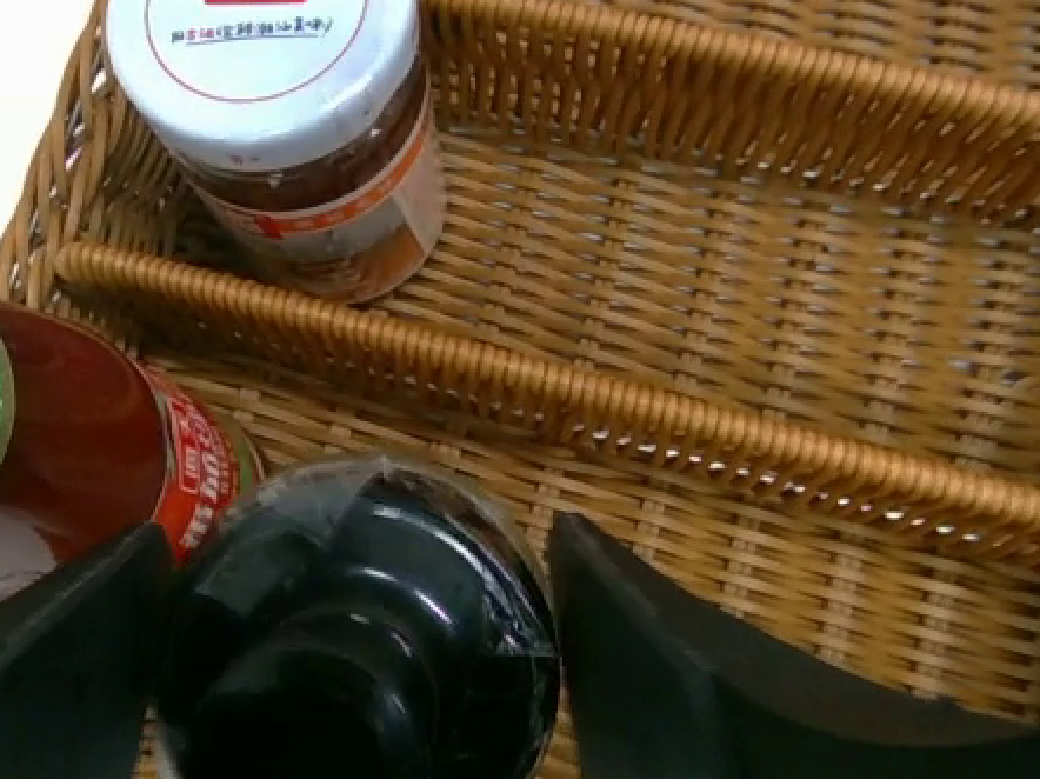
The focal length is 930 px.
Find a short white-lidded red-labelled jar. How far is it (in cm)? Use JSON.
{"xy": [260, 10], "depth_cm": 17.6}
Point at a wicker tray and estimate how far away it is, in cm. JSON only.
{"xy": [768, 304], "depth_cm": 24.6}
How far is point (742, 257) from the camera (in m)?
0.249
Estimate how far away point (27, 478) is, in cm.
13.2
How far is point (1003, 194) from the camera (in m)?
0.224
